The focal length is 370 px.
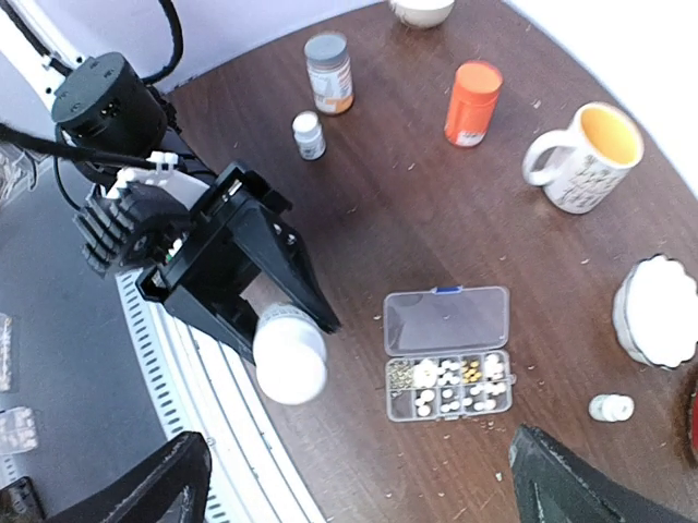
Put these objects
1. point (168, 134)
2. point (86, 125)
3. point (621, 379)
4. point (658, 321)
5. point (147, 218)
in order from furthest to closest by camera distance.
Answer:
point (621, 379), point (658, 321), point (168, 134), point (86, 125), point (147, 218)

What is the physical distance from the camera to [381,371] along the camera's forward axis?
1.239 feet

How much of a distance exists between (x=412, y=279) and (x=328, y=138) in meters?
0.222

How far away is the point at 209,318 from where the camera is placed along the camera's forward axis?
18.4 cm

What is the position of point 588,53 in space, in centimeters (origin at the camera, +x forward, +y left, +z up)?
(51.4, -43.1, 37.8)

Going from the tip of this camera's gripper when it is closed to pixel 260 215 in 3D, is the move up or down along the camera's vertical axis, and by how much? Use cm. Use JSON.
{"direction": "up", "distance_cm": 7.7}

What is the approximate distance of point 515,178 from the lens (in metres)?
0.443

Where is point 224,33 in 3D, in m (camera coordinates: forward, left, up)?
(0.550, 0.233, 0.405)

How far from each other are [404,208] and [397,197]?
17mm

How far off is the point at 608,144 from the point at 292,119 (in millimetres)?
422

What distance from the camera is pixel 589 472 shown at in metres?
0.061

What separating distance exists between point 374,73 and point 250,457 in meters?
0.547

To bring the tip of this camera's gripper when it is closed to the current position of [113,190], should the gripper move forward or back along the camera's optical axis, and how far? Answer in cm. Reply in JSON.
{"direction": "forward", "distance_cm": 2.8}

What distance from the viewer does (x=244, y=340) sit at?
0.608 feet

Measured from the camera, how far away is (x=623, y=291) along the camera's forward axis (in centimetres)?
34.9

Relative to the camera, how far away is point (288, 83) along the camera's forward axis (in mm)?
525

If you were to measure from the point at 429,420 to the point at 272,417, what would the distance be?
0.167 meters

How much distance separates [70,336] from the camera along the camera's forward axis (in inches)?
16.06

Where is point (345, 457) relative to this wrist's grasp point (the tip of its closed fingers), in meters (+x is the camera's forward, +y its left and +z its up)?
(0.257, 0.011, -0.152)

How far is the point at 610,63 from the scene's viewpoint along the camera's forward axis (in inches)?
19.01

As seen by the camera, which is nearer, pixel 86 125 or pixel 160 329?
pixel 86 125

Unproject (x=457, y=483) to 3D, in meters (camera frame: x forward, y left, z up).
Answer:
(0.330, -0.108, -0.236)

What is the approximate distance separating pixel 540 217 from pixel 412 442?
30.7 centimetres

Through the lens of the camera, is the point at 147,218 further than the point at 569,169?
No

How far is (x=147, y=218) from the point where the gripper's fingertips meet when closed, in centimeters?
10.6

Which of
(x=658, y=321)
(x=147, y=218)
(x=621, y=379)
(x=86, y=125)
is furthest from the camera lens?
(x=621, y=379)
